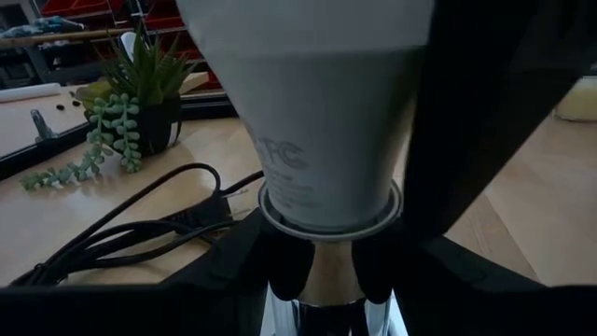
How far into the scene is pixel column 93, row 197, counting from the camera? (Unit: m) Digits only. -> 0.271
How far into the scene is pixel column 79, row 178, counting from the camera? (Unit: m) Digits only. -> 0.305
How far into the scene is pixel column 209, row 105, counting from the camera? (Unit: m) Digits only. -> 0.441
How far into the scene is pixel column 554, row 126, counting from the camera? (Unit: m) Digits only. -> 0.277
